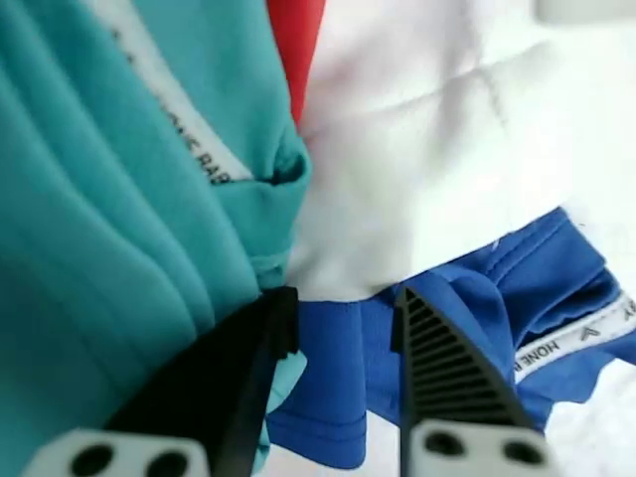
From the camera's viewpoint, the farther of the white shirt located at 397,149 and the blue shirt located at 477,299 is the blue shirt.
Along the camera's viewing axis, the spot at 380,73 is 11.5 cm out.
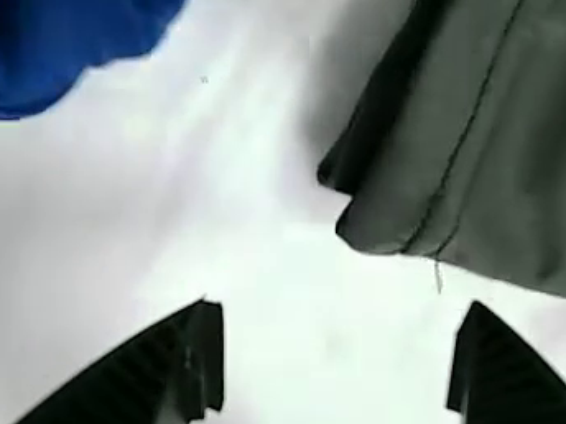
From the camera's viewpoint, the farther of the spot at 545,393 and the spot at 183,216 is the spot at 183,216.
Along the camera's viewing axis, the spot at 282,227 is 16.7 cm out.
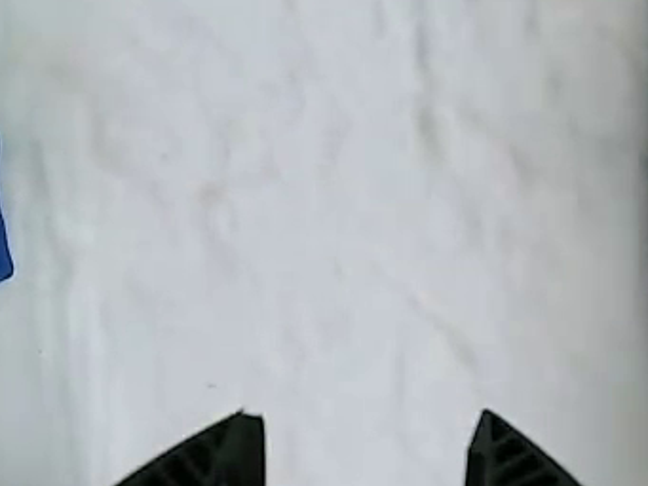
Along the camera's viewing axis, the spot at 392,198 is 25.1 cm out.
